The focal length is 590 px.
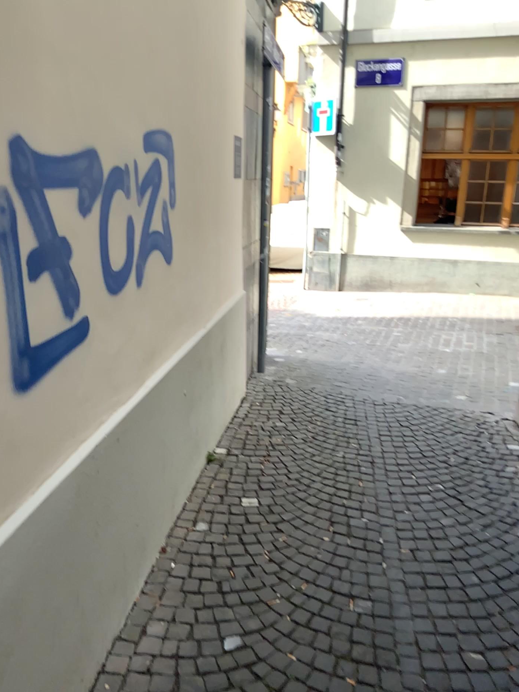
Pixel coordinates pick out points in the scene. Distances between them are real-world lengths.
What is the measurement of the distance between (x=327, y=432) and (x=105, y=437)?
223 cm

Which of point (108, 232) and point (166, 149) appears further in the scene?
point (166, 149)

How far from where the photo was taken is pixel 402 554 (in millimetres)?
2655

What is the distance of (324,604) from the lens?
2306 millimetres

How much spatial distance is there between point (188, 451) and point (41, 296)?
6.23ft

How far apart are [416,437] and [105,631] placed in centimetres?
246

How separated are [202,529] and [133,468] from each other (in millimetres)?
540

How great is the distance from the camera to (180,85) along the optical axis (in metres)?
2.93

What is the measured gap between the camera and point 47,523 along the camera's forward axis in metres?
1.61

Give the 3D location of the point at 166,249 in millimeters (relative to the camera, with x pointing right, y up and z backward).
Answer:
(-443, 463, -2809)

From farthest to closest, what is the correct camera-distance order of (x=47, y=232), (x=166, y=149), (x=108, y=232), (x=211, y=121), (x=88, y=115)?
(x=211, y=121)
(x=166, y=149)
(x=108, y=232)
(x=88, y=115)
(x=47, y=232)

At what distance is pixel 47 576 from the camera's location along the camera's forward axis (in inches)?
64.0

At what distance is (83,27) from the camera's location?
1743 mm

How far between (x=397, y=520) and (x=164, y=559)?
117 cm

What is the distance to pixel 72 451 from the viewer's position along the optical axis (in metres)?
1.78

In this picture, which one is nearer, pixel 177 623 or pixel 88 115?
pixel 88 115

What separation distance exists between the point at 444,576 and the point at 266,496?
97 centimetres

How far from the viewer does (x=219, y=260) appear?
4252 mm

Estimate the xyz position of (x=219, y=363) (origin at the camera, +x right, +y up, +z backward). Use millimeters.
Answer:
(-279, -117, -4105)

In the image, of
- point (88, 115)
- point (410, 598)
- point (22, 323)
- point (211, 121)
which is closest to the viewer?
point (22, 323)

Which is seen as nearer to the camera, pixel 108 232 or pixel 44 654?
pixel 44 654

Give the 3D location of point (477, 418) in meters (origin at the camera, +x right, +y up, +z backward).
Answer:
(1.57, -0.52, -4.25)

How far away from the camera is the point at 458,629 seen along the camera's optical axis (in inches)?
87.1
